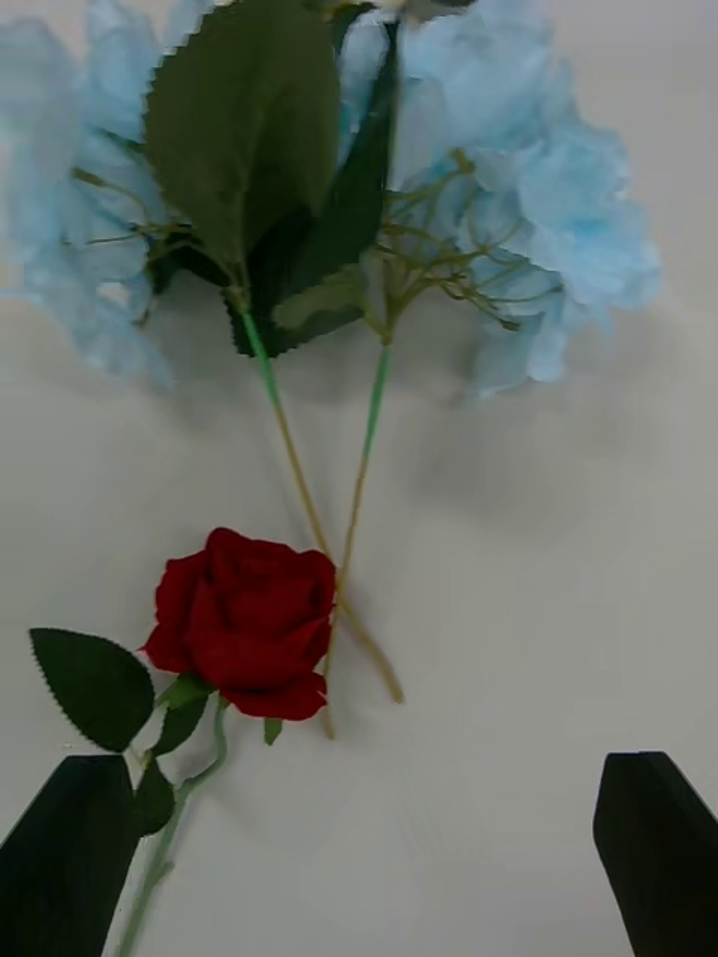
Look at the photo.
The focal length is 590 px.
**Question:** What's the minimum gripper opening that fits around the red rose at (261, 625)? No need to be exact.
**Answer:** About 8 cm

